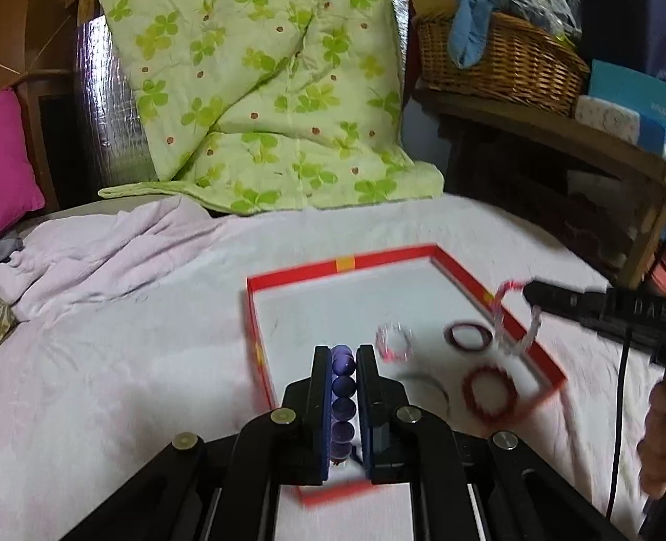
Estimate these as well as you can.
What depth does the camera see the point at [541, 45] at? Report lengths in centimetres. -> 44.3
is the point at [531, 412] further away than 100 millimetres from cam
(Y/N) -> Y
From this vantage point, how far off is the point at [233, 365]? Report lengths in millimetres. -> 293
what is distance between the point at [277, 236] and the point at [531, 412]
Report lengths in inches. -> 17.5
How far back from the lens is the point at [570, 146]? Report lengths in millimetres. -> 440
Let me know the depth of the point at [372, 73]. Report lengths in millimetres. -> 774
